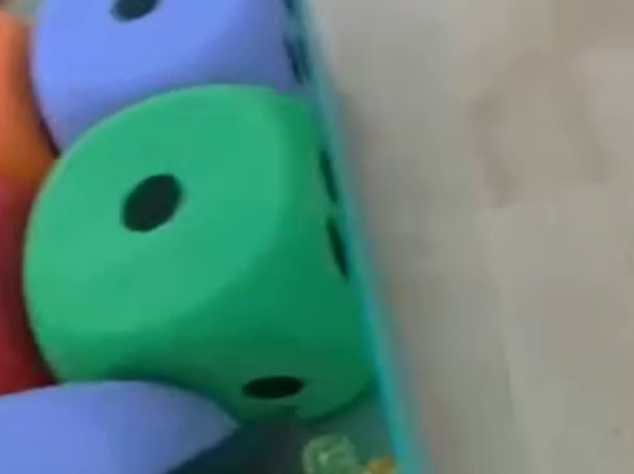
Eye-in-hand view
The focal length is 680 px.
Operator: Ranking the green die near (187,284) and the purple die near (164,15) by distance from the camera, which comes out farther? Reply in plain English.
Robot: Comparing the purple die near (164,15) and the green die near (187,284), the more distant object is the purple die.
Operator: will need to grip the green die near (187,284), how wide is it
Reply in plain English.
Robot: A gripper closing on the green die near (187,284) needs an opening of about 73 mm.
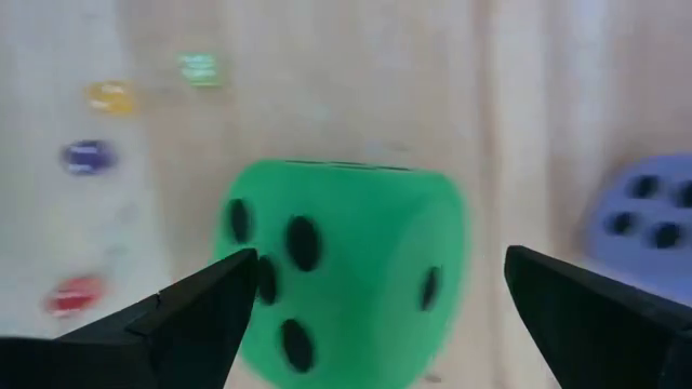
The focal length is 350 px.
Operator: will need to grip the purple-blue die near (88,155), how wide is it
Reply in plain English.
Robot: A gripper closing on the purple-blue die near (88,155) needs an opening of about 16 mm.
